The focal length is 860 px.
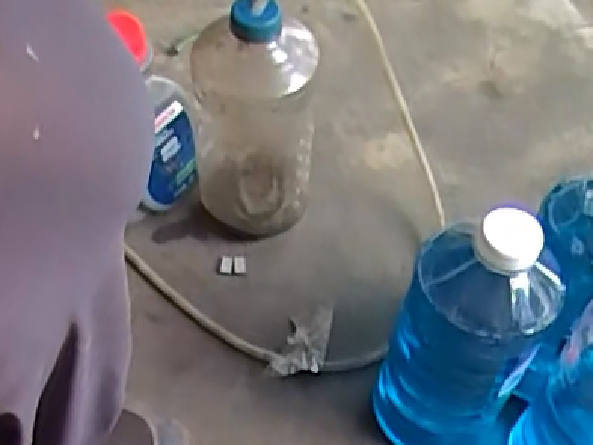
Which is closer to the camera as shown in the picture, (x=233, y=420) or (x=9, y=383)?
(x=9, y=383)

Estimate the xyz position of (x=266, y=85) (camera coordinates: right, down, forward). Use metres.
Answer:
(-0.023, -0.102, 0.645)

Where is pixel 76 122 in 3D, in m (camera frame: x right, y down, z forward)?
(-0.070, -0.032, 0.274)

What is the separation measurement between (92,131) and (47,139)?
15 millimetres

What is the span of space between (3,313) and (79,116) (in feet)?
0.283

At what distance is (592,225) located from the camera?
1.885 feet

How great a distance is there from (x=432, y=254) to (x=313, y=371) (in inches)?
7.84

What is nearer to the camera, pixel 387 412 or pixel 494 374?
pixel 494 374

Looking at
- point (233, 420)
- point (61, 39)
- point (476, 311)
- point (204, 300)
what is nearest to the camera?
point (61, 39)

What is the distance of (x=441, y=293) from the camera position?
574 millimetres

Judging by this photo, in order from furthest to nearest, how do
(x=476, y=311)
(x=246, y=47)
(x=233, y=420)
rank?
(x=233, y=420)
(x=246, y=47)
(x=476, y=311)

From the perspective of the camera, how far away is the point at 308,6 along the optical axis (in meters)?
0.945

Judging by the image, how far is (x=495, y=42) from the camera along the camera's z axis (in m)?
0.903

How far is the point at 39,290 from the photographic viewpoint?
1.048 ft

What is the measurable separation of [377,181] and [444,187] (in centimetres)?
6.4

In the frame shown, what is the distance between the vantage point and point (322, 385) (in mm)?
727

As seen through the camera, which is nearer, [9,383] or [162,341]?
[9,383]

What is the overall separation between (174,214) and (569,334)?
39.7 centimetres

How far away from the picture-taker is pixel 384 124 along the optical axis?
0.819 m

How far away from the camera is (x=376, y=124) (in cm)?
82.3

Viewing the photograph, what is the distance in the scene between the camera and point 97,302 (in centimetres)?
35.9

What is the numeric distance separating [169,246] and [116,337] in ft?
1.314

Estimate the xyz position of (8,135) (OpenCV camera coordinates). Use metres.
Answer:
(-0.089, -0.027, 0.265)
